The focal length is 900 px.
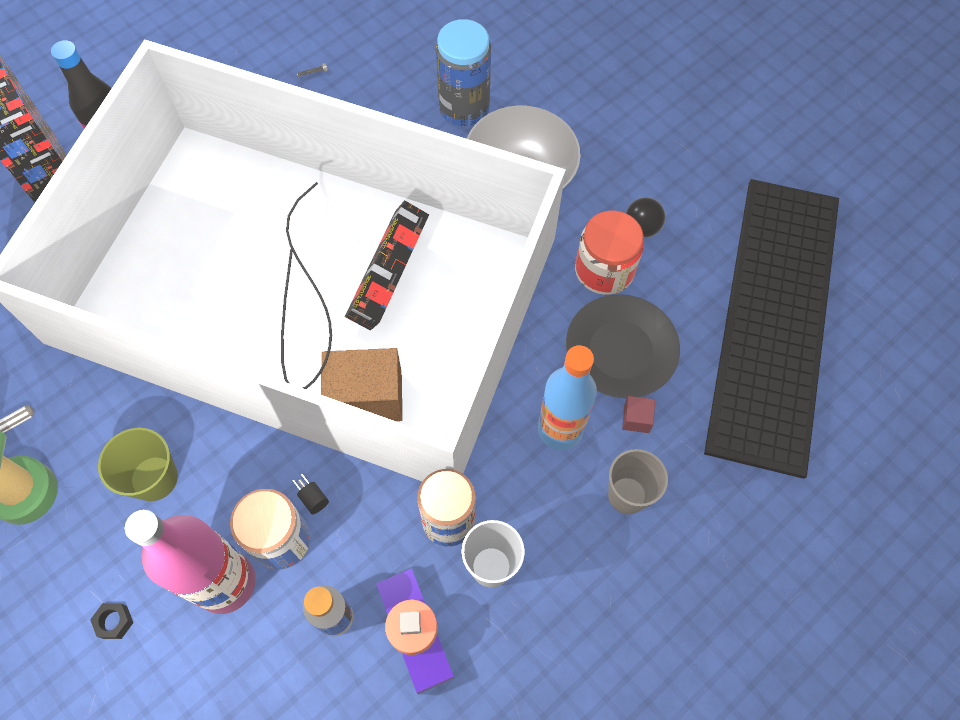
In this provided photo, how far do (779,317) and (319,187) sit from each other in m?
0.681

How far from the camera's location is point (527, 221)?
125.7cm

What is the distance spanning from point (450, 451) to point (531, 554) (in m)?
0.211

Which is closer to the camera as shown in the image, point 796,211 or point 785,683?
point 785,683

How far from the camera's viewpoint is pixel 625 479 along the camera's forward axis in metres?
1.151

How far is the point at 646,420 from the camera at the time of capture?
115.0 cm

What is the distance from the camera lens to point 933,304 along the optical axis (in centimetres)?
125.9

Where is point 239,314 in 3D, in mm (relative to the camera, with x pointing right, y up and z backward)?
(-332, 63, -1241)

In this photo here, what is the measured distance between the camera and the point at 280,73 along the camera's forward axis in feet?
4.631

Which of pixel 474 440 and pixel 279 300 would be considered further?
pixel 279 300

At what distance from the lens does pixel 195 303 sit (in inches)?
49.09

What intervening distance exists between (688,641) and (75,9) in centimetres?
133.7

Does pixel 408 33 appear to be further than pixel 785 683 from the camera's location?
Yes

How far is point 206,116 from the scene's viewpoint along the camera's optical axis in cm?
131.5

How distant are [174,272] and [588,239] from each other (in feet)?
1.901

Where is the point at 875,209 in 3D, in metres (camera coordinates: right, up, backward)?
(0.580, 0.221, -1.321)

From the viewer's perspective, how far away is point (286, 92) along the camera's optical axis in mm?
1188
